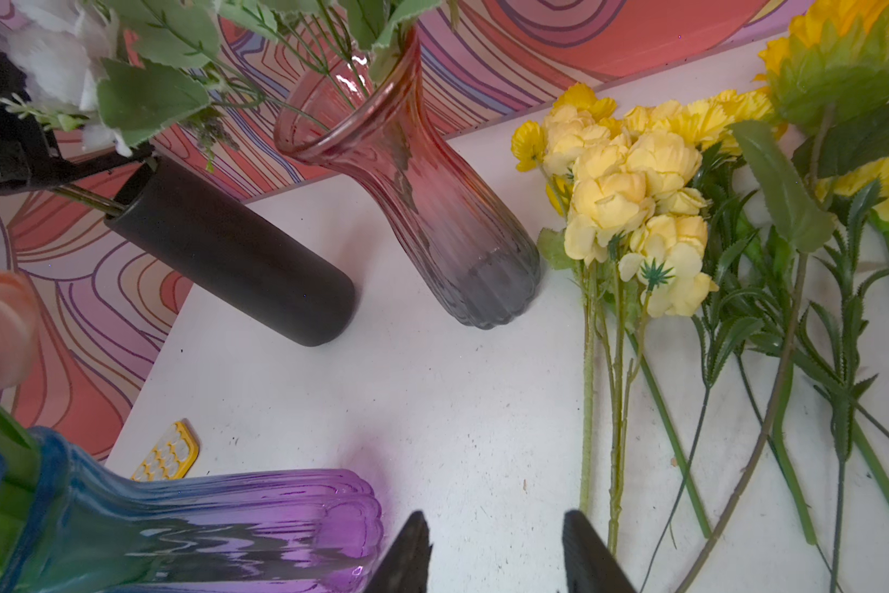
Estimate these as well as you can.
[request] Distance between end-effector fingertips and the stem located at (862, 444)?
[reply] 24.6 cm.
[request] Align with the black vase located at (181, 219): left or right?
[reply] Left.
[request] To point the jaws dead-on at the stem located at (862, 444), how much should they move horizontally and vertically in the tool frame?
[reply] Right 21.5 cm, down 6.6 cm.
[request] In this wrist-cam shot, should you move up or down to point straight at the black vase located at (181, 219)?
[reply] Up.
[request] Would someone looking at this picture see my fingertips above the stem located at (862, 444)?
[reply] No.
